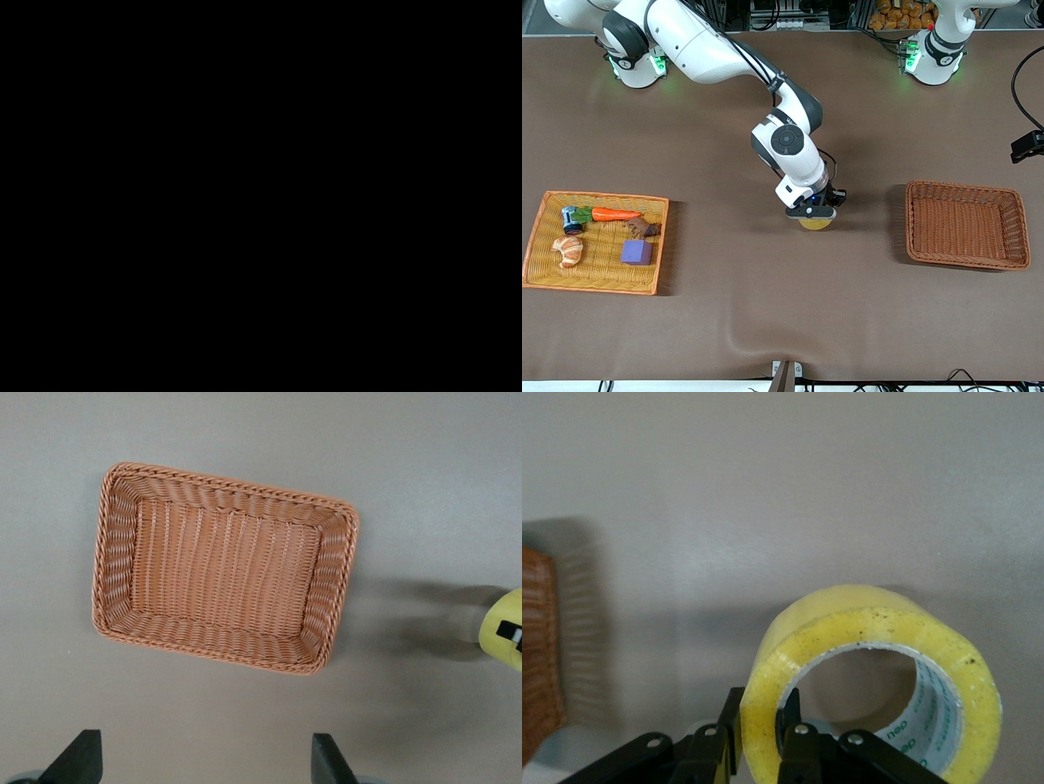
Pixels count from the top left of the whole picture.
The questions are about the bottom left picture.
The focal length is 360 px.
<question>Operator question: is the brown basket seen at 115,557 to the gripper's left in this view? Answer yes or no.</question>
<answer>yes</answer>
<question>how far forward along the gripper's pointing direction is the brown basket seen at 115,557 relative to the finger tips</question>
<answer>14.2 inches</answer>
